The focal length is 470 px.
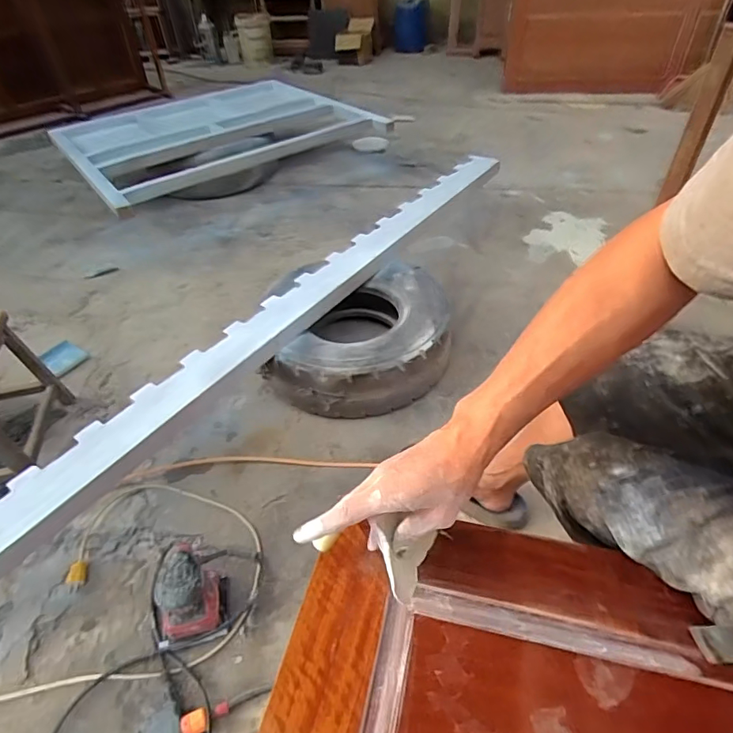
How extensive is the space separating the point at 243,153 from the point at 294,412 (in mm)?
1195

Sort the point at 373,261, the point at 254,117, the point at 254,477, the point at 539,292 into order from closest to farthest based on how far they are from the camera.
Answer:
the point at 254,477, the point at 373,261, the point at 539,292, the point at 254,117

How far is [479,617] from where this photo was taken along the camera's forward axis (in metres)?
0.426

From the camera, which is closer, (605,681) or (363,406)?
(605,681)

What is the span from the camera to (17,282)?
1.657 metres

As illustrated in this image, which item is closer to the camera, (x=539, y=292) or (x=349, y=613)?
(x=349, y=613)

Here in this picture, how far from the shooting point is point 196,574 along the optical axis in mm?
758

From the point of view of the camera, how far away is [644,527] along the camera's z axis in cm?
42.7

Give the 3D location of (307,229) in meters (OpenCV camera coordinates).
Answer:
(-0.229, -0.525, 1.814)

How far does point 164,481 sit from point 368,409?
476 mm

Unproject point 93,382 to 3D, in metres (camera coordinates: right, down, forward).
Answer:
(-0.750, 0.044, 1.288)

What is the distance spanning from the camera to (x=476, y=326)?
1.323 meters

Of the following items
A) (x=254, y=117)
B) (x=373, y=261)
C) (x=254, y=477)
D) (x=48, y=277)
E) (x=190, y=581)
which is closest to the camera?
(x=190, y=581)

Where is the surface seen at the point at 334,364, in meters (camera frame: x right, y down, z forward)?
(-0.071, -0.003, 1.047)

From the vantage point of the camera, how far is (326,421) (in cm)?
111.6

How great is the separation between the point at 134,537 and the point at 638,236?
0.986 m

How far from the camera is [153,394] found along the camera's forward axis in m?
0.943

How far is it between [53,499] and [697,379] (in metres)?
0.931

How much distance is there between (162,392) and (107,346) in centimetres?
50.0

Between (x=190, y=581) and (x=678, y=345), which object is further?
(x=190, y=581)

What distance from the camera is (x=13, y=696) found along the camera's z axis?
73.6cm

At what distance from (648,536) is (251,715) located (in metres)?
0.644

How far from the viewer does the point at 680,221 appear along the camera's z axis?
331 millimetres
